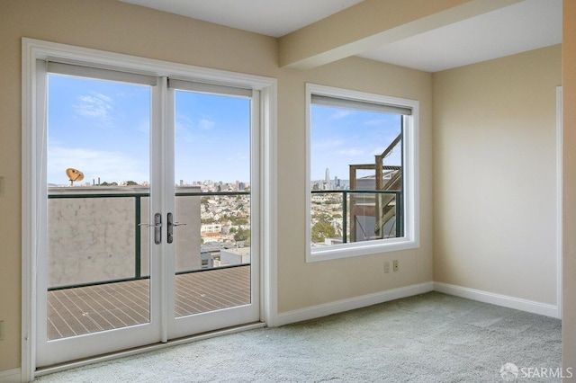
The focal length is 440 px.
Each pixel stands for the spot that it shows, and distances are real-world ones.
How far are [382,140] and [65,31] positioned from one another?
3361 mm

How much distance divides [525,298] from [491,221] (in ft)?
2.76

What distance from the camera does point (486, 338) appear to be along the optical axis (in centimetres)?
364

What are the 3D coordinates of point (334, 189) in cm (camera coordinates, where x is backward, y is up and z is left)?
(-463, 2, -49)

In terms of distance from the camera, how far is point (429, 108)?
17.2 ft

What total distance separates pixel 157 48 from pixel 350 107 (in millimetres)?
2064

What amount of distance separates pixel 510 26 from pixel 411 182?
77.3 inches

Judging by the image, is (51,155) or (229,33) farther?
(229,33)

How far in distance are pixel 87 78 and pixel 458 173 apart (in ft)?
12.9

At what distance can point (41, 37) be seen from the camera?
2906 millimetres

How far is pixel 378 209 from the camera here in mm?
5023

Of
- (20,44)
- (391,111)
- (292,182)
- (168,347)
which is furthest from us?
(391,111)

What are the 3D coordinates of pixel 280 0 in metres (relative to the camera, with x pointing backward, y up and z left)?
(-3.15, 1.37, 0.05)

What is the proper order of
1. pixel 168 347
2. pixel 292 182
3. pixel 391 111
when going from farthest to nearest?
pixel 391 111
pixel 292 182
pixel 168 347

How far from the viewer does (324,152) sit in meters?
4.54

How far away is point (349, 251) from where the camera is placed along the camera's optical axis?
450 cm

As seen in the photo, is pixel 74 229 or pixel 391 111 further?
pixel 391 111

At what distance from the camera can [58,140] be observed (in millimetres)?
3131

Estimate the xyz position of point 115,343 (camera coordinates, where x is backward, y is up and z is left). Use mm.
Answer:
(-3299, -1145, 1293)

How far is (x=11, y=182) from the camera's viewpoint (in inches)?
111

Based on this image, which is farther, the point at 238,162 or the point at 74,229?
the point at 238,162

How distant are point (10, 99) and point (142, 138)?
36.0 inches

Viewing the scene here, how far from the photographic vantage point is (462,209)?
500 cm
